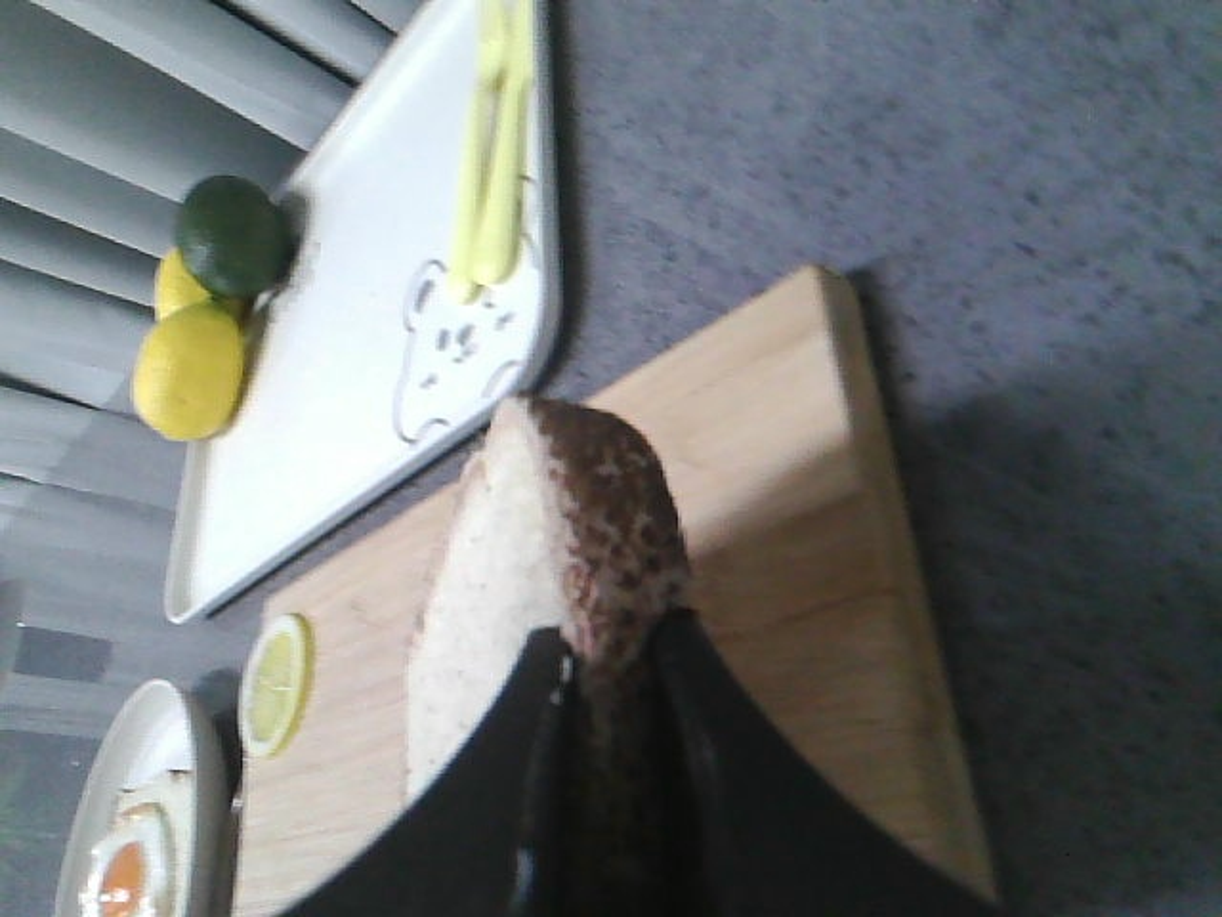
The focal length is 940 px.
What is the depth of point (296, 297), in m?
0.573
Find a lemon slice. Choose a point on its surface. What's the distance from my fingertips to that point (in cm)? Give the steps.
Where the fingertips would meet: at (629, 694), depth ≈ 11.7 cm
Lemon slice: at (277, 677), depth ≈ 39.7 cm
Forward = object depth - fingertip depth = 39.7 - 11.7 = 28.0 cm
Right of the fingertips ≈ -14.0 cm
Down from the fingertips ≈ 6.9 cm
Total distance = sqrt(forward^2 + right^2 + down^2) = sqrt(28.0^2 + (-14.0)^2 + 6.9^2) = 32.1 cm
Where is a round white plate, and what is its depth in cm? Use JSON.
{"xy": [159, 734], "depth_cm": 51.0}
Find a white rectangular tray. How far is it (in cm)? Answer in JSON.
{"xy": [375, 373], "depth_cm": 45.7}
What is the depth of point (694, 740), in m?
0.086
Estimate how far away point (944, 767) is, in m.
0.175
